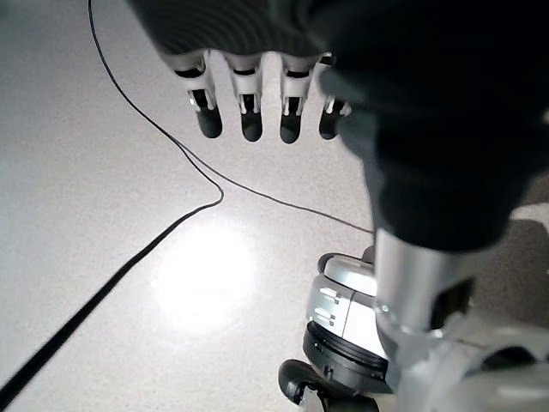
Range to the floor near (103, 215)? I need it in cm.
67.2cm.
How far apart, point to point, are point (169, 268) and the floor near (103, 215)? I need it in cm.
22.7cm.
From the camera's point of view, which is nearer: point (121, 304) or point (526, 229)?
Point (526, 229).
